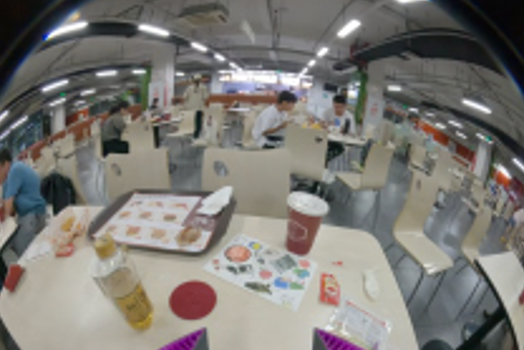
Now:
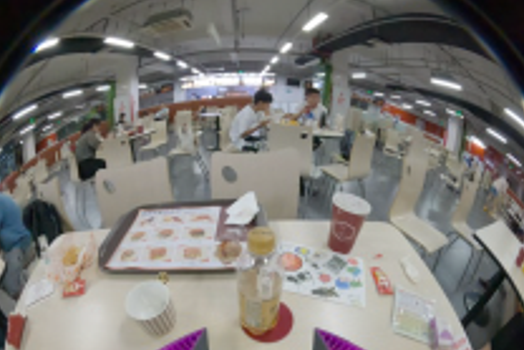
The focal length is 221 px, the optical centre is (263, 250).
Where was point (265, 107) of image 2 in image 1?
[290, 107]
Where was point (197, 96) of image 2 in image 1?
[234, 91]
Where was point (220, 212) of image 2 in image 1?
[197, 202]
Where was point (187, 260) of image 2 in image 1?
[152, 239]
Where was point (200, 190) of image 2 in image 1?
hidden
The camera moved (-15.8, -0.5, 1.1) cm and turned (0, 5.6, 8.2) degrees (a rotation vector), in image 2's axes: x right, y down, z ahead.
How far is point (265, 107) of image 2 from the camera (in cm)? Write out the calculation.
Same point in image 1: (290, 107)
Lens distortion: too large to triangulate
Estimated depth ≈ 196.5 cm
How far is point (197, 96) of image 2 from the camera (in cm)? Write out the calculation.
Same point in image 1: (234, 91)
Lens distortion: too large to triangulate
Estimated depth ≈ 534.5 cm
